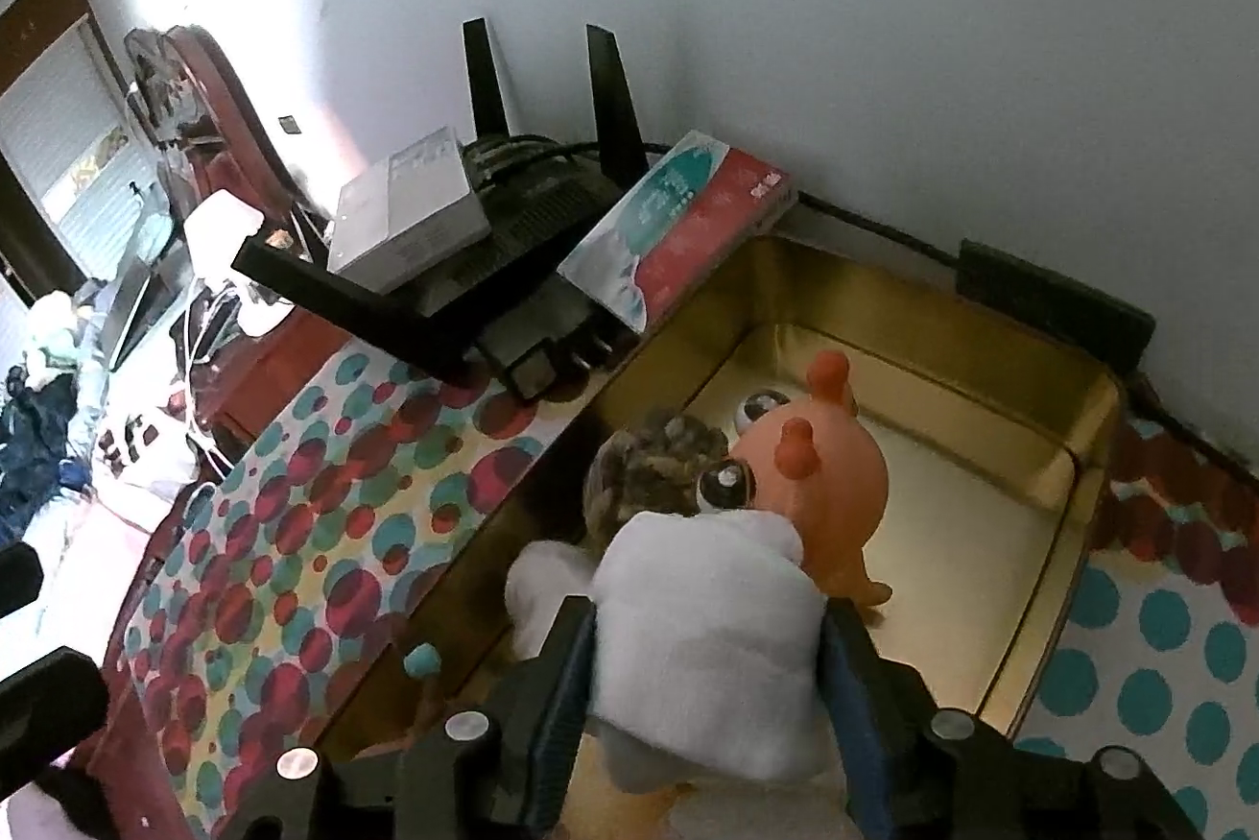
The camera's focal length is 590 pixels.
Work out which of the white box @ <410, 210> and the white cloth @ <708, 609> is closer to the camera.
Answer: the white cloth
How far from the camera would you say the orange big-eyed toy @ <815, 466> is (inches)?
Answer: about 5 inches
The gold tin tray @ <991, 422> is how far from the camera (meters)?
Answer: about 0.21 meters
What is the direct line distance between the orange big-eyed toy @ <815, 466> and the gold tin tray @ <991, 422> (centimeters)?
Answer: about 12 centimeters
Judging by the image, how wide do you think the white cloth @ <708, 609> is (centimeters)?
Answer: about 4 centimeters
